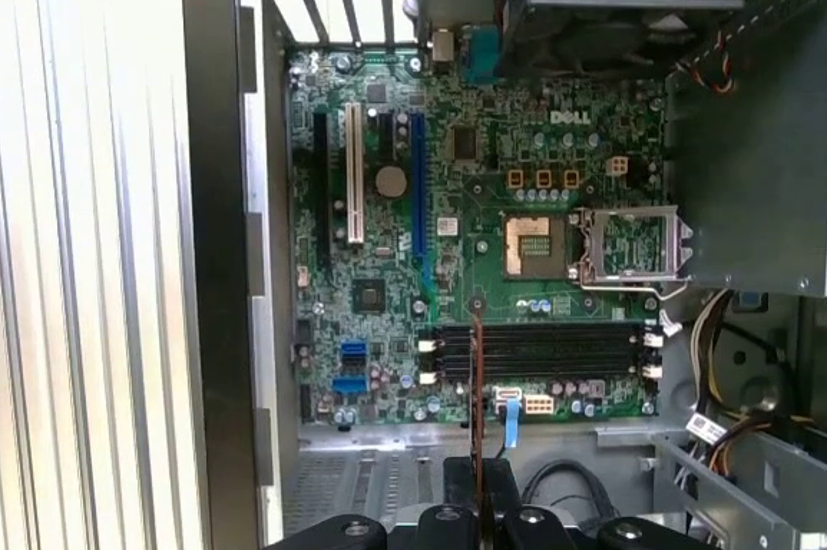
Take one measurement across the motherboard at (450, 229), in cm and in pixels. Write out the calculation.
Physical size ≈ 24.2 cm
Edge pixels: (296, 234), (676, 223)
Size in the image = √((676 − 296)² + (234 − 223)²) = 380 px
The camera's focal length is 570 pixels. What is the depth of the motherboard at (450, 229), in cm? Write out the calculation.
Depth = focal length × physical size ÷ size in the image = 570 × 24.2 ÷ 380 = 36.3 cm
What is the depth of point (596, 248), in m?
0.371
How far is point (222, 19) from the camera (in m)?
0.204
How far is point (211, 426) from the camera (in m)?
0.219
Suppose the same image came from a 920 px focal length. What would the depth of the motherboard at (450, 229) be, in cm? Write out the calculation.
Depth = focal length × physical size ÷ size in the image = 920 × 24.2 ÷ 380 = 58.6 cm
